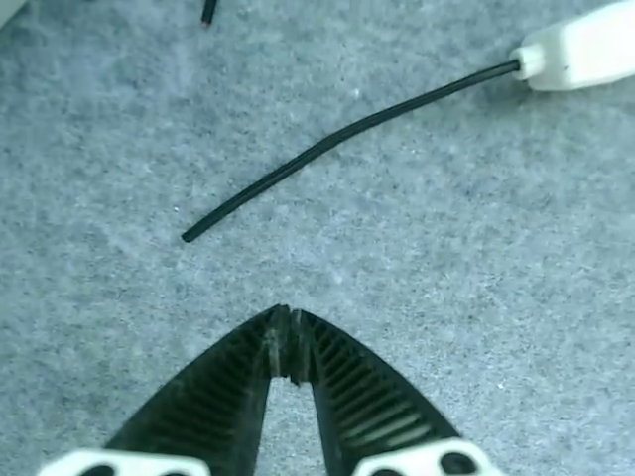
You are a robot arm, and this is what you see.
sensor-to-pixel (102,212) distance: 0.17 meters
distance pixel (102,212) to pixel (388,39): 0.12 meters
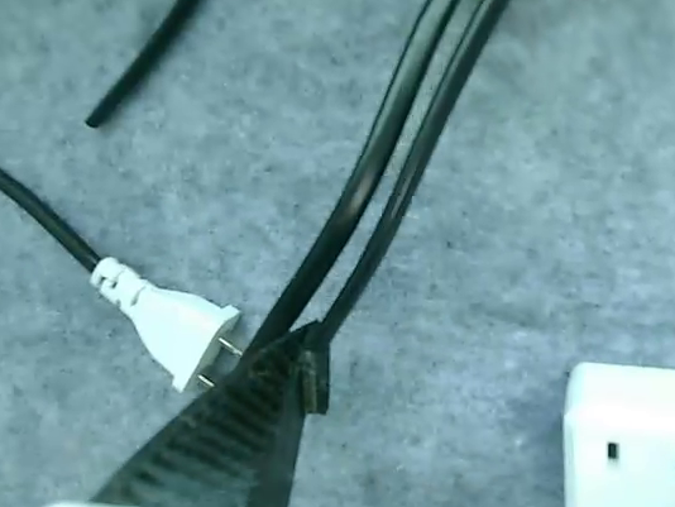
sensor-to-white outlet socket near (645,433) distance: 0.11 meters
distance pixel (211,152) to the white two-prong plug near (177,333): 0.05 meters
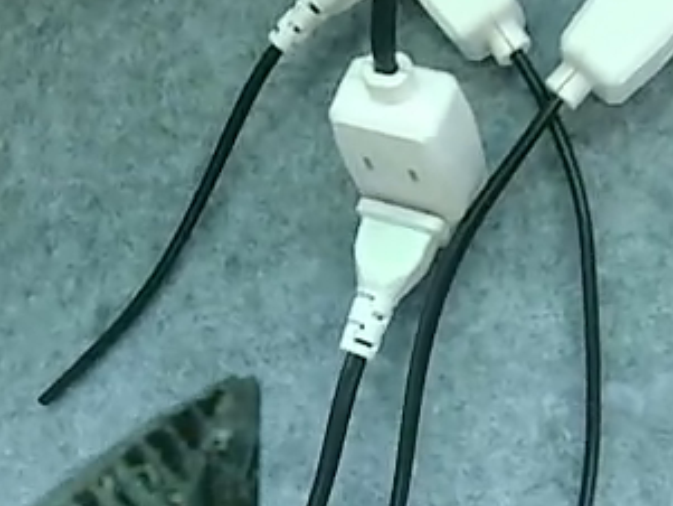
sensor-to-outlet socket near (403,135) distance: 0.22 meters
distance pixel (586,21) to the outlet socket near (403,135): 0.05 meters
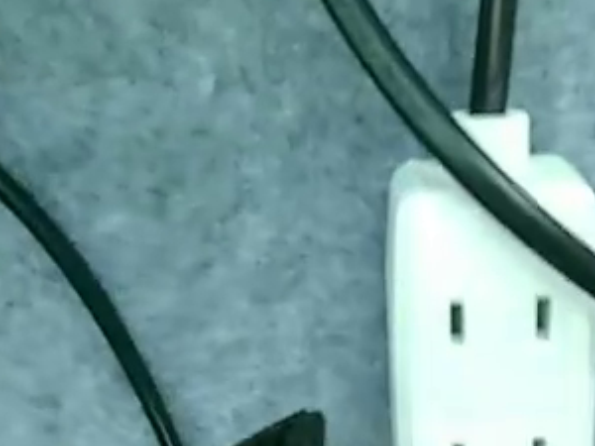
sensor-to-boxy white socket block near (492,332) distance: 0.12 meters
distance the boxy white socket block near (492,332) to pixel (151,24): 0.07 meters
